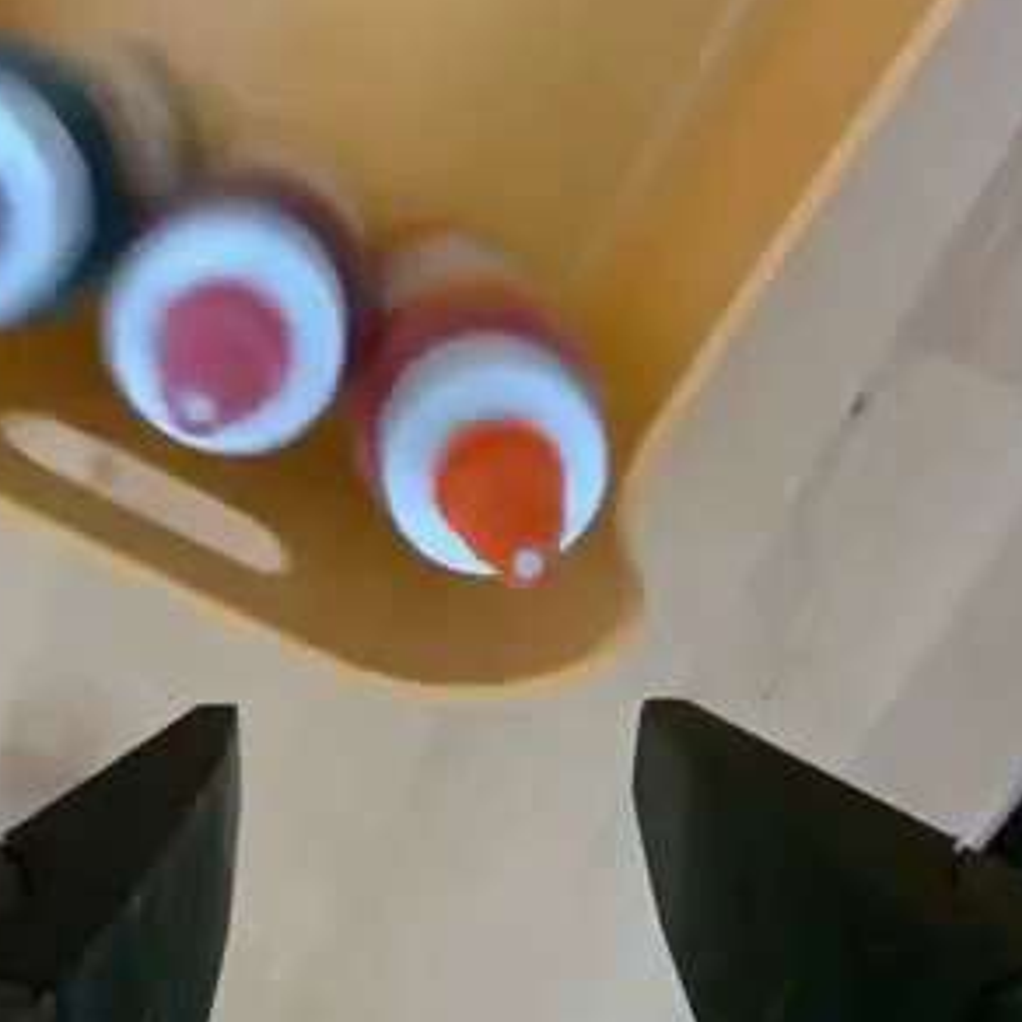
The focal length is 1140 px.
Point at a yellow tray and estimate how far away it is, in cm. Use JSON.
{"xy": [589, 85], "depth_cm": 20.8}
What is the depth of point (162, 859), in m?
0.074
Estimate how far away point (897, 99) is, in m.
0.211
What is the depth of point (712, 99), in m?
0.205
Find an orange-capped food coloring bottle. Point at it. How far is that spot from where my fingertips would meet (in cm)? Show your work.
Where the fingertips would meet: pixel (451, 756), depth: about 11.0 cm
Orange-capped food coloring bottle: pixel (470, 393), depth: about 13.5 cm
Ahead = object depth - fingertip depth = 13.5 - 11.0 = 2.5 cm
Right of the fingertips: about 0.5 cm
Down from the fingertips: about -3.9 cm
Straight-line distance = sqrt(ahead^2 + right^2 + down^2) = sqrt(2.5^2 + 0.5^2 + (-3.9)^2) = 4.7 cm
